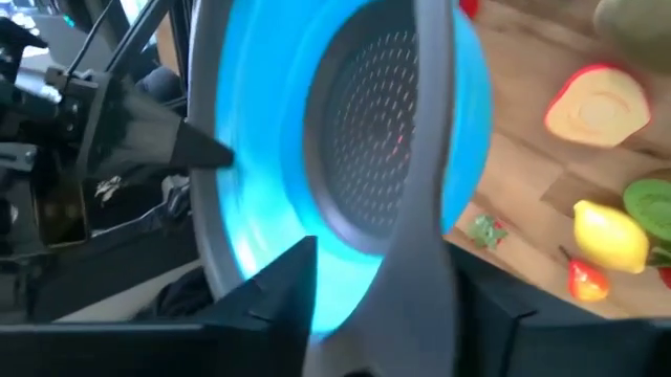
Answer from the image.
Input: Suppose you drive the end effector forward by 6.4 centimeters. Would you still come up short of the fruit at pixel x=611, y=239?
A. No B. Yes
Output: B.
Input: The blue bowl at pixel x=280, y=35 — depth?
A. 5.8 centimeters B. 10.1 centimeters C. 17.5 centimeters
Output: C.
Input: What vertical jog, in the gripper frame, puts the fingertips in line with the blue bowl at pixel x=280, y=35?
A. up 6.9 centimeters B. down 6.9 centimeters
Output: A.
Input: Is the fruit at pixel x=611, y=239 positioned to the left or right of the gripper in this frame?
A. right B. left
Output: A.
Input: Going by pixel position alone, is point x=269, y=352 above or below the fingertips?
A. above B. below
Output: B.
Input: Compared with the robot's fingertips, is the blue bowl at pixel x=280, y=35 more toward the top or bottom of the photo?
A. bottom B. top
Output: B.
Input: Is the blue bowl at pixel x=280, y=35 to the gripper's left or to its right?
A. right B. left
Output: B.
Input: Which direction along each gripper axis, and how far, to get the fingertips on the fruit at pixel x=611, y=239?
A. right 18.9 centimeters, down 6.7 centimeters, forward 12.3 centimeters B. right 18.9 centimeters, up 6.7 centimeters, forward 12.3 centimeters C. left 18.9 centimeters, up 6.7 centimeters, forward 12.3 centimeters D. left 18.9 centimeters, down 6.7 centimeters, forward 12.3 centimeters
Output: A.
